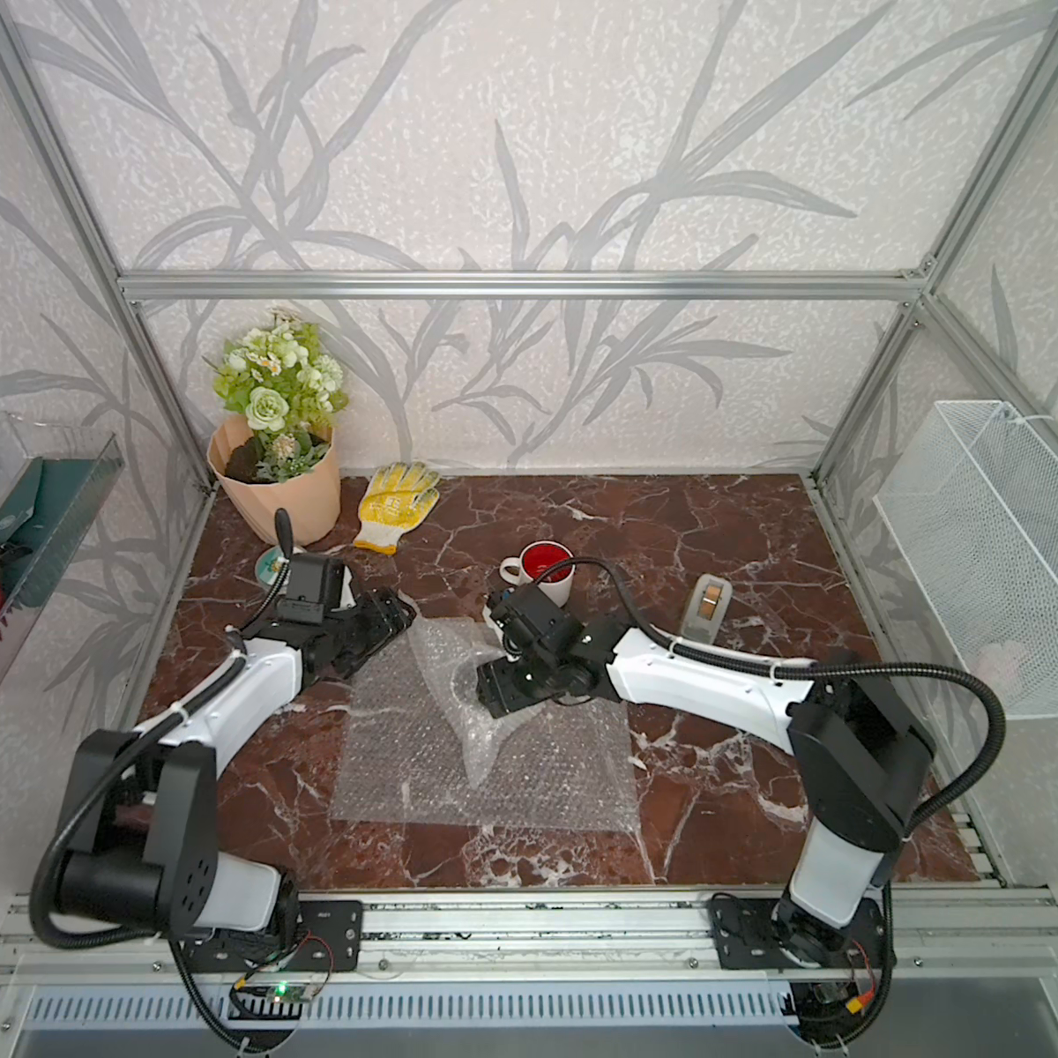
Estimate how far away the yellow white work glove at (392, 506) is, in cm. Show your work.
Endpoints: (361, 496), (424, 517)
Real span ≈ 12.5 cm
Apparent span = √((424 - 361)² + (517 - 496)²) = 66 px
Focal length ≈ 650 px
Distance from the camera = focal length · real span / apparent span = 650 · 12.5 / 66 = 123.1 cm
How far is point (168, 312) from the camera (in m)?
1.008
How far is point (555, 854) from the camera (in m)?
0.814
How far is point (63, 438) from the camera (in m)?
0.877
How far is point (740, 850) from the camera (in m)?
0.816
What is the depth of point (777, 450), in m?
1.236
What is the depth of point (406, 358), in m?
1.081
